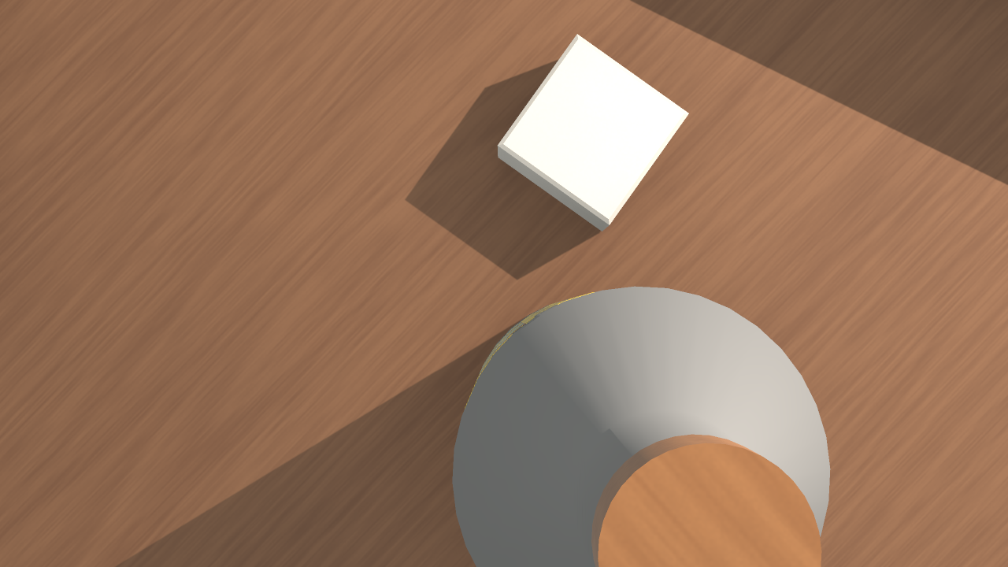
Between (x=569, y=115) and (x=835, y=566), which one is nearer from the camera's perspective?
(x=569, y=115)

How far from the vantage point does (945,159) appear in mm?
533

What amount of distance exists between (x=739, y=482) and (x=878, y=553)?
1.039ft

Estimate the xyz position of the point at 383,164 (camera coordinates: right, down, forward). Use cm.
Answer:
(-3.8, -3.7, 53.3)

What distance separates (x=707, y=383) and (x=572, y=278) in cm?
22.5

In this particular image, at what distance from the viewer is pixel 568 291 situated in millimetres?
532

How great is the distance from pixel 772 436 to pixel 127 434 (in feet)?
0.903

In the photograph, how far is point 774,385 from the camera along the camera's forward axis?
1.077 feet

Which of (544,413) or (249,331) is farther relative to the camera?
(249,331)

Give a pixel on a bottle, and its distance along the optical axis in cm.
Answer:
[638, 442], 26.2 cm

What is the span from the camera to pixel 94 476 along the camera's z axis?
531mm

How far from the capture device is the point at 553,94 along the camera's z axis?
49.3 cm

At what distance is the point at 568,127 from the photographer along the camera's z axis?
0.493 m

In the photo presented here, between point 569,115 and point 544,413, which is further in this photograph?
point 569,115

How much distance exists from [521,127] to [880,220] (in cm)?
12.1

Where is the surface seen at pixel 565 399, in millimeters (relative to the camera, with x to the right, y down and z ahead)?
(11, 21, 312)

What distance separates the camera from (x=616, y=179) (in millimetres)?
493

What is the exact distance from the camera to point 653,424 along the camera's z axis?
275 millimetres
